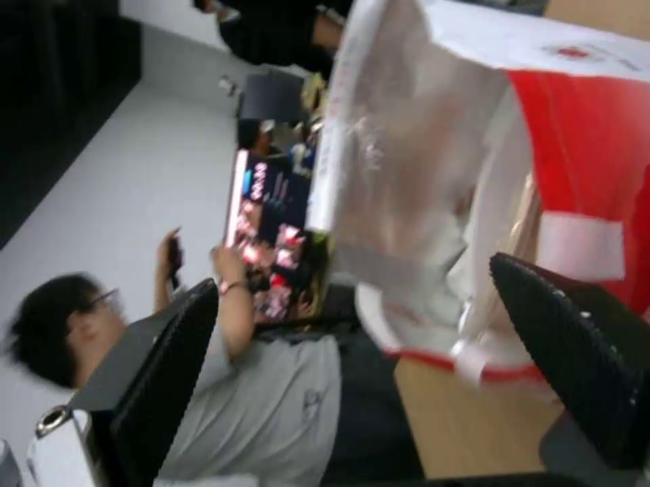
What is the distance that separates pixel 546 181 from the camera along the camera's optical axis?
0.17 metres

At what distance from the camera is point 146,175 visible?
3.51 metres

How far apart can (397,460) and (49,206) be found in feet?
11.77

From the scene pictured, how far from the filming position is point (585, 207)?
0.17m

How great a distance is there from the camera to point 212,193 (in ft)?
11.89

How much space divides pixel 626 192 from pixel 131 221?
3.62m

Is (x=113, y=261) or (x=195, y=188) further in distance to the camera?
(x=195, y=188)

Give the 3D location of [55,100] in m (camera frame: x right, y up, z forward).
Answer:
(-2.835, 1.155, 3.414)

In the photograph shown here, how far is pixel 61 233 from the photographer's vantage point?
2.92 meters

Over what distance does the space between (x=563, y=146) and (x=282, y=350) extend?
0.82 meters

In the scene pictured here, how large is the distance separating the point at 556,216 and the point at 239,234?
119.0 centimetres

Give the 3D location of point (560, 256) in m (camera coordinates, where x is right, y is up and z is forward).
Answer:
(0.112, -0.004, 0.155)

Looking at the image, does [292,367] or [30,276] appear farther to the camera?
[30,276]

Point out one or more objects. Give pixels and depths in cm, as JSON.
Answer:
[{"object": "bag", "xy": [575, 150], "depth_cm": 17.4}]

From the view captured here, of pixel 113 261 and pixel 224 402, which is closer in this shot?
pixel 224 402

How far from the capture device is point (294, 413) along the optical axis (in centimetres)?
84.3

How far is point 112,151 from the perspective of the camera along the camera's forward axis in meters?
3.58

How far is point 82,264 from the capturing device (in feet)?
9.16
